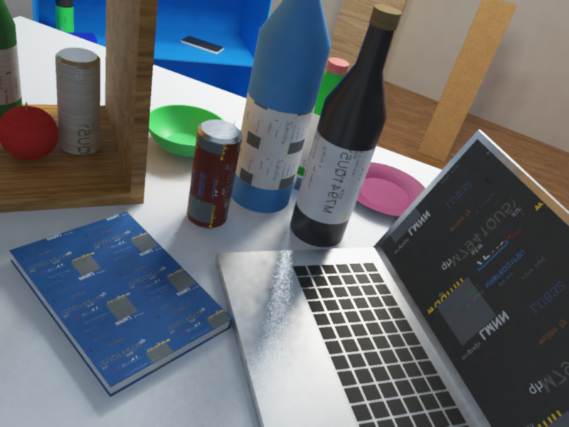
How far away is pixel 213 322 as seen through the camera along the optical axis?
54.1cm

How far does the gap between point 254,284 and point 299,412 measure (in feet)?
0.535

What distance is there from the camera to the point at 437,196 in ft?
2.113

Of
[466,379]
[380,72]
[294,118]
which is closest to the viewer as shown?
[466,379]

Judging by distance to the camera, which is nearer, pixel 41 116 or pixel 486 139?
pixel 486 139

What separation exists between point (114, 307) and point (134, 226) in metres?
0.128

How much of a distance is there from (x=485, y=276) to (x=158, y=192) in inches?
16.79

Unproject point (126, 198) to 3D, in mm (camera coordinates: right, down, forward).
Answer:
(-203, -19, 678)

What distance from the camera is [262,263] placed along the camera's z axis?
2.077 ft

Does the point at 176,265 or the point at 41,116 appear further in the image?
the point at 41,116

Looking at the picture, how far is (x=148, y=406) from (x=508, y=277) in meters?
0.372

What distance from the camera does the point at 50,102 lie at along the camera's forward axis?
844 millimetres

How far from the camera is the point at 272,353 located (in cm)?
53.1

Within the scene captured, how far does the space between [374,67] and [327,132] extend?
90 mm

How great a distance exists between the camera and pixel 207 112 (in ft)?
2.788

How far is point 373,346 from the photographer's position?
1.854ft

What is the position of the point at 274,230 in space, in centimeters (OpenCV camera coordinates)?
(-1.3, 2.2, 70.8)

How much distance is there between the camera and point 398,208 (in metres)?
0.810

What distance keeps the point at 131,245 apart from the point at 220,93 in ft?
1.581

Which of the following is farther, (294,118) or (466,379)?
(294,118)

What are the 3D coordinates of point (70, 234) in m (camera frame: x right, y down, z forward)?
(-0.242, 0.024, 0.597)

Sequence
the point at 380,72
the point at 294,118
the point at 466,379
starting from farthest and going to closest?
the point at 294,118 → the point at 380,72 → the point at 466,379

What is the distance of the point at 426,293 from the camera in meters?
0.614
